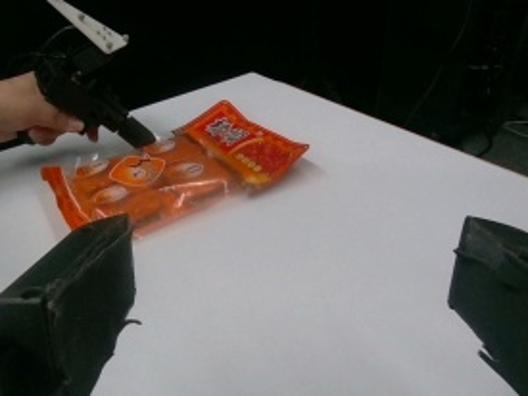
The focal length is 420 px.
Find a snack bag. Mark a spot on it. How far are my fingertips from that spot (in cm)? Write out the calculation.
Where the fingertips would meet: at (283, 244), depth ≈ 11.2 cm
Snack bag: at (221, 158), depth ≈ 46.7 cm
Ahead = object depth - fingertip depth = 46.7 - 11.2 = 35.5 cm
Right of the fingertips ≈ -4.1 cm
Down from the fingertips ≈ -7.5 cm
Total distance = √(ahead² + right² + down²) = √(35.5² + (-4.1)² + (-7.5)²) = 36.5 cm
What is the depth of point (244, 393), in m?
0.26
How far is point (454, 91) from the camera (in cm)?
149.9
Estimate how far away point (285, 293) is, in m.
0.32
